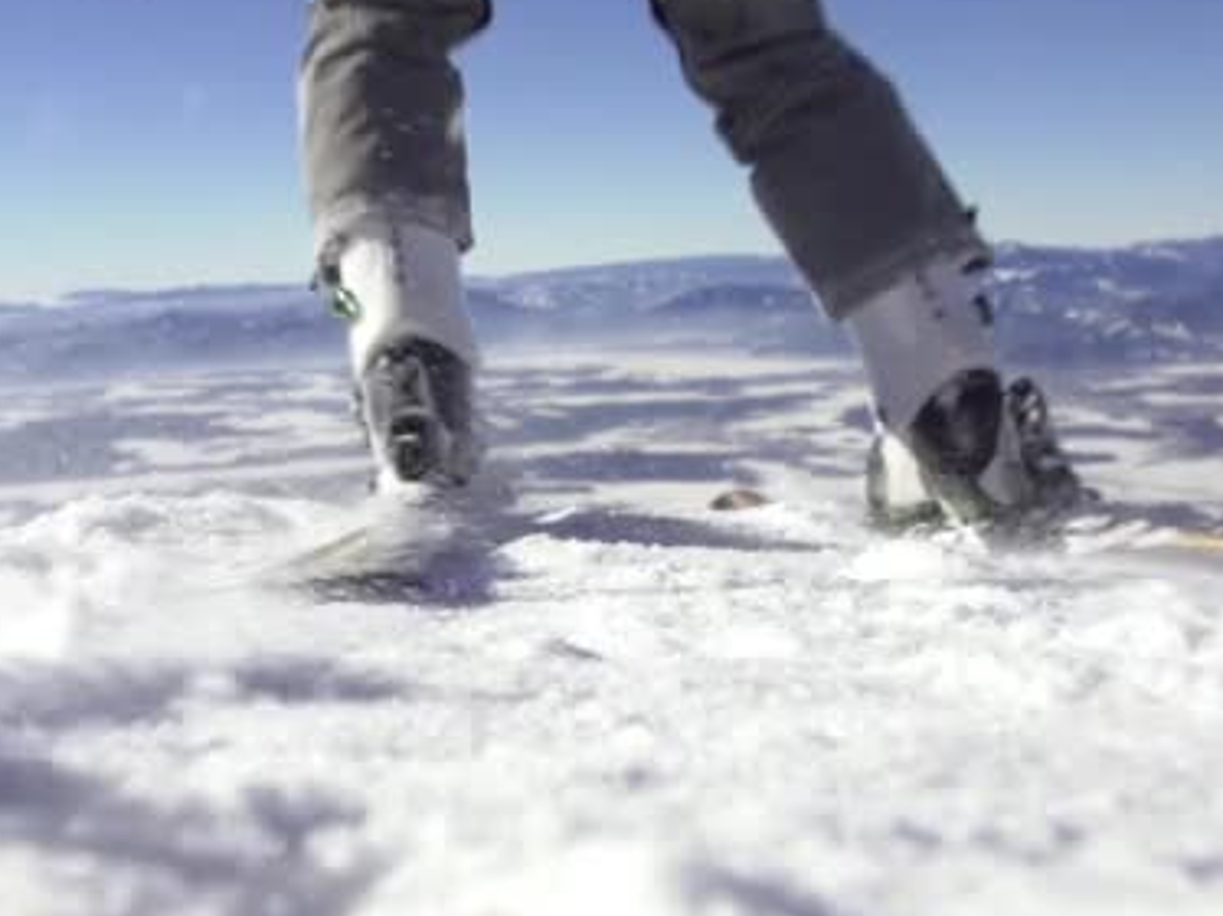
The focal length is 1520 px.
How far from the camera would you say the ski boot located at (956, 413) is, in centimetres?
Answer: 149.0 centimetres.
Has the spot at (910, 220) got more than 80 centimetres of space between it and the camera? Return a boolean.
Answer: True
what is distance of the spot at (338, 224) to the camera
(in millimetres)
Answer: 1593 millimetres.
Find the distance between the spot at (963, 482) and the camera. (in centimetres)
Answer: 150.0 centimetres.
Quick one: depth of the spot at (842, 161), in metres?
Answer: 1.533 metres.
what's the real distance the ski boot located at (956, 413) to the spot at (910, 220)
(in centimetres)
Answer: 19.8 centimetres.
